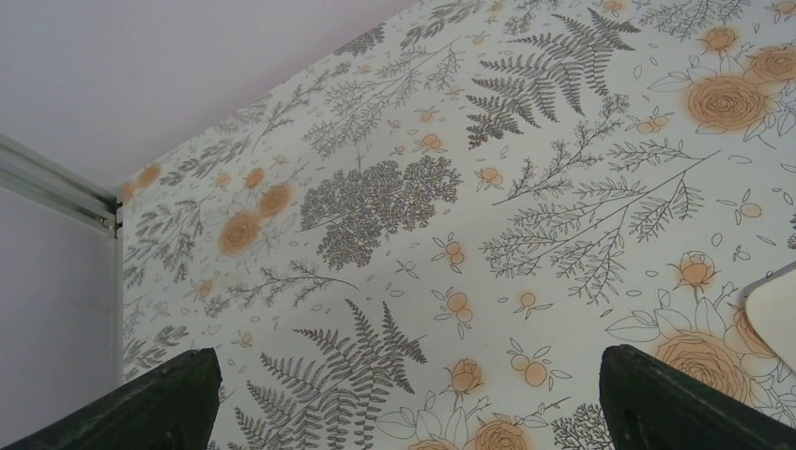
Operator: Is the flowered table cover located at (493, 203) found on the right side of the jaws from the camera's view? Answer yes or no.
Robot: Yes.
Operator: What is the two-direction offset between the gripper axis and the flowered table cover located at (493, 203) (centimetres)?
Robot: 5.9 cm to the right / 3.3 cm down.
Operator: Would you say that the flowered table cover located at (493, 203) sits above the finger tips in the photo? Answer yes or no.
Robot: Yes.
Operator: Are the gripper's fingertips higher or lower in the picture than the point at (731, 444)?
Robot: Higher.
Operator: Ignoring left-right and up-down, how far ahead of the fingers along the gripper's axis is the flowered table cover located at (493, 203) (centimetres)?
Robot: Approximately 18.7 cm.
